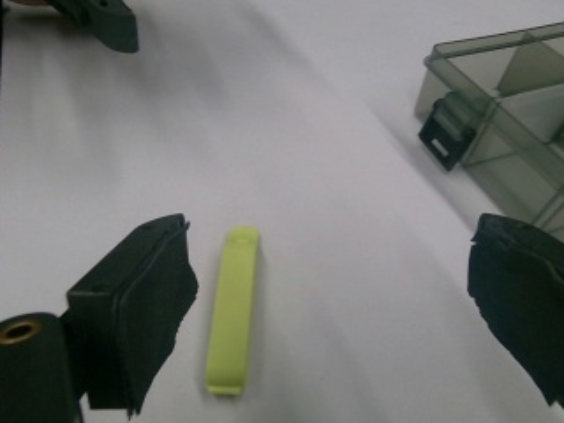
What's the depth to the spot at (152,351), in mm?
Approx. 74 mm
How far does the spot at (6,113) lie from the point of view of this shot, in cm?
Approx. 21.6 cm
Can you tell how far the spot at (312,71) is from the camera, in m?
Approx. 0.251 m
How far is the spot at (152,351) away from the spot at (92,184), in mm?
Approx. 136 mm
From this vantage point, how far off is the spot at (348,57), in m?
Approx. 0.263 m
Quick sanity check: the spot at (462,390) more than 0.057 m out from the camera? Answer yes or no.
Yes
